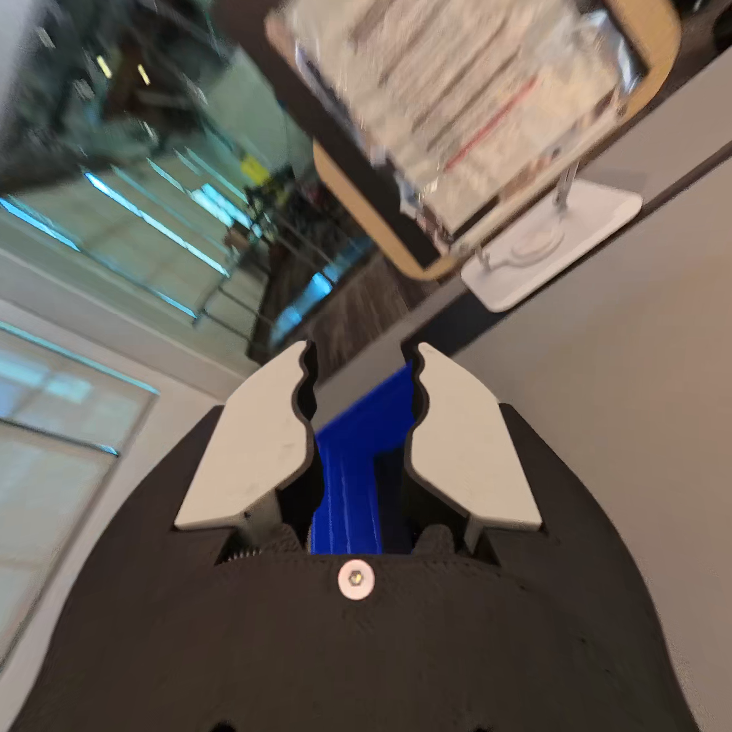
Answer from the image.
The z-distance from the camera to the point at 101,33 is 277.7 centimetres.
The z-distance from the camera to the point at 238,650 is 4.2 centimetres.
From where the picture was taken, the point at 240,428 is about 8.3 centimetres away.
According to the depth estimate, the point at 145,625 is 4.4 centimetres from the camera.
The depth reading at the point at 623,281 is 36.2 centimetres.
